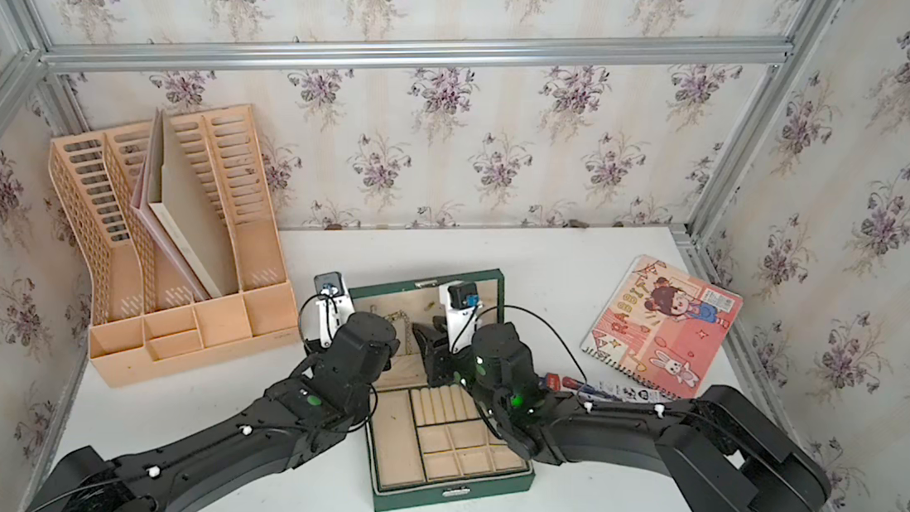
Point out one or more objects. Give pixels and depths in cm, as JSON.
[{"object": "beige folder in organizer", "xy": [179, 195], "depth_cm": 101.4}, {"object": "peach plastic file organizer", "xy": [166, 228], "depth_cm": 87.7}]
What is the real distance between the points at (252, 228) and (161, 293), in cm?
21.5
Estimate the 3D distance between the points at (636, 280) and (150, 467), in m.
0.95
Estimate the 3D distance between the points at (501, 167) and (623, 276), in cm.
31.3
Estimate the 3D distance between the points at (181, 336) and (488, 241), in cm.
61.4
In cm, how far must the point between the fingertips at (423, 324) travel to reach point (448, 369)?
10.8
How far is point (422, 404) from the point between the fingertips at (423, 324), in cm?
12.5
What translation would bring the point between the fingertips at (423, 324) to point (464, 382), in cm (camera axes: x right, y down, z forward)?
4.7, 6.8, -11.6
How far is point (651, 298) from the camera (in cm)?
111.6
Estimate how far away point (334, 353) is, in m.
0.64
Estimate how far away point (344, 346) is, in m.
0.64
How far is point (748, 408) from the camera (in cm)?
51.7
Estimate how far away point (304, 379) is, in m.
0.67
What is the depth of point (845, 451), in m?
0.91
